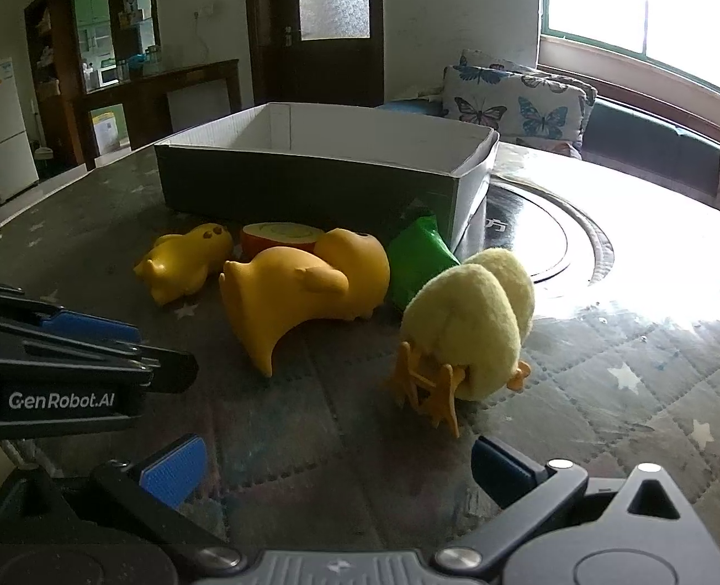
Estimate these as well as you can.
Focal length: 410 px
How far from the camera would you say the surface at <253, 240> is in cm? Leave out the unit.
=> 25.1
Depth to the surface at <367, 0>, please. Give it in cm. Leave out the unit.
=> 200.8
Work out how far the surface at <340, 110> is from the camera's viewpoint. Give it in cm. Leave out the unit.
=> 44.0
